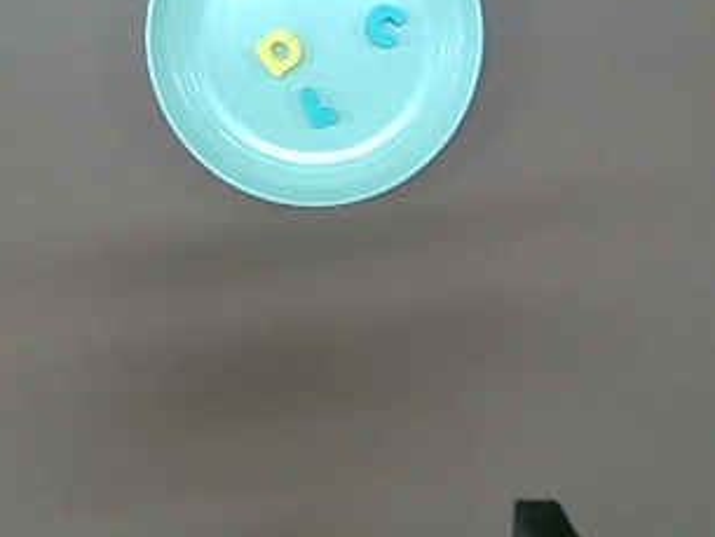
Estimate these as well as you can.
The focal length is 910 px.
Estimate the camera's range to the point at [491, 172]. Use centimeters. 57.5
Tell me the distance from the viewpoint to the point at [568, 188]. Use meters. 0.580
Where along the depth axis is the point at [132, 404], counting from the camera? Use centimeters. 60.2
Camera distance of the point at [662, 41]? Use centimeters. 55.8
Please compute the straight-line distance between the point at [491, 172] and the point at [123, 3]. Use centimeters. 25.1
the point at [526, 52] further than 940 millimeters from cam No.
